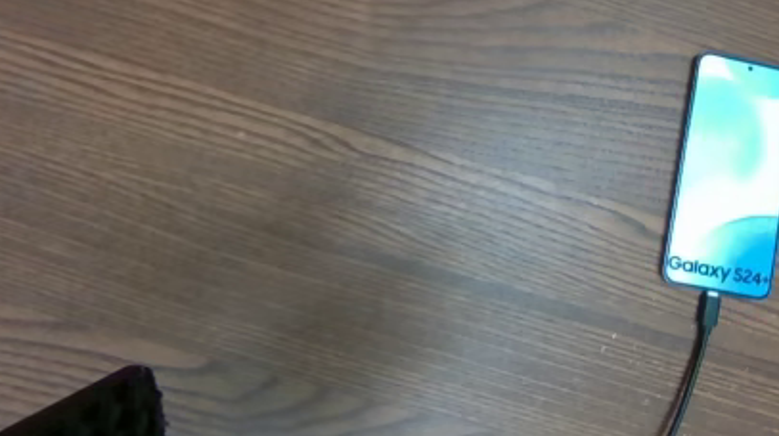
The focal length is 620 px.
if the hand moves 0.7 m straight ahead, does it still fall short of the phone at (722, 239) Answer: No.
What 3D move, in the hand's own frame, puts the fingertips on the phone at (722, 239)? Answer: Move the gripper 17.2 cm right, 14.3 cm down and 28.1 cm forward.
